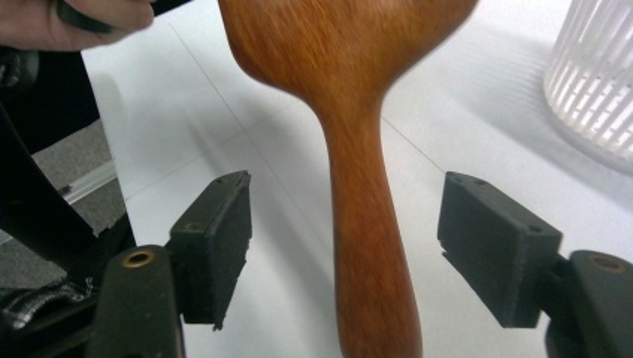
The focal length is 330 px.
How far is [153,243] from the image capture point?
8.87 inches

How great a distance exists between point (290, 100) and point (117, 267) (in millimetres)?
232

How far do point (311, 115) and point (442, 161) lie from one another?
0.108m

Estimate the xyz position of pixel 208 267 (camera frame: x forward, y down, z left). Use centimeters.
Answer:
(6.9, 1.9, 2.3)

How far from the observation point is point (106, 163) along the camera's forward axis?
129.7 cm

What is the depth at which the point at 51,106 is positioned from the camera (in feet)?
3.736

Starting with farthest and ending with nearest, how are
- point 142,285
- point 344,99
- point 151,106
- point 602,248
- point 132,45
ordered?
1. point 132,45
2. point 151,106
3. point 602,248
4. point 344,99
5. point 142,285

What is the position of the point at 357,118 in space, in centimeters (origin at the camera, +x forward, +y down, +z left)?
(9.8, -1.8, -1.3)

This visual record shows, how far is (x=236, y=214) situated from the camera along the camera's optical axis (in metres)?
0.087

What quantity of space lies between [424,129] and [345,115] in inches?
6.17

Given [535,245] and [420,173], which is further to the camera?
[420,173]

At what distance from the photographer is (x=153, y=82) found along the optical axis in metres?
0.327

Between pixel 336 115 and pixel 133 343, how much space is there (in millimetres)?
77

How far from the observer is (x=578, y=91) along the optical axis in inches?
7.76

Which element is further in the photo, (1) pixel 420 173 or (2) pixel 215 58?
(2) pixel 215 58

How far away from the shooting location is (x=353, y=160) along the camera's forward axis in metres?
0.095

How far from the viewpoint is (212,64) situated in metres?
0.327
